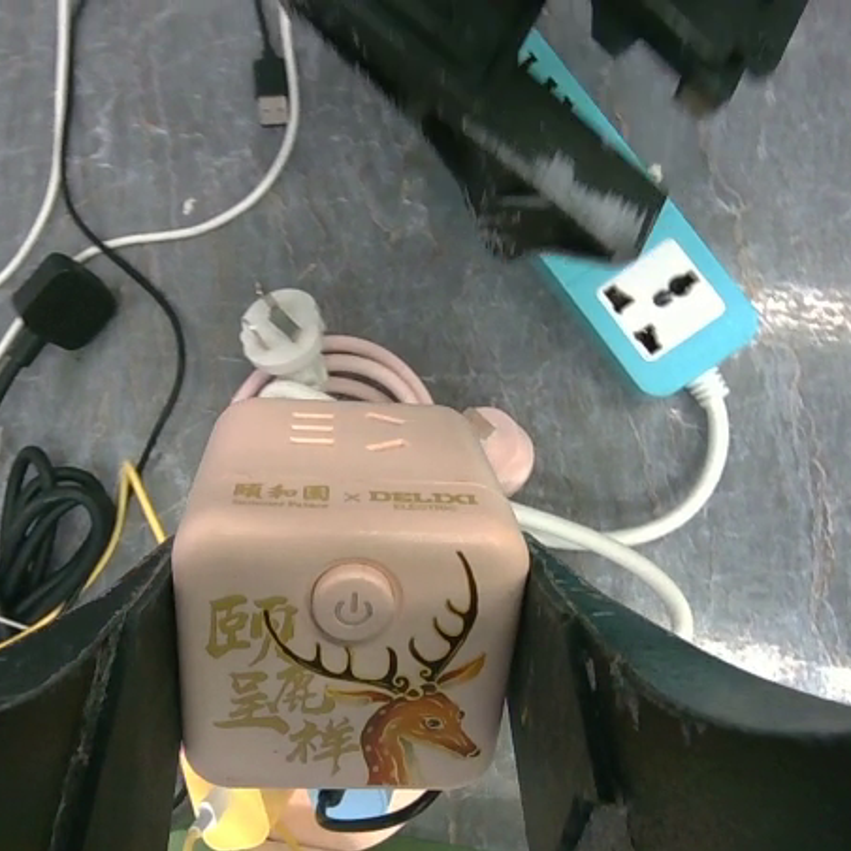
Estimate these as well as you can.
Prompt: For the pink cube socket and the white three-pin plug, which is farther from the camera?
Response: The white three-pin plug.

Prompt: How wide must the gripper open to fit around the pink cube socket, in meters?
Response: 0.053 m.

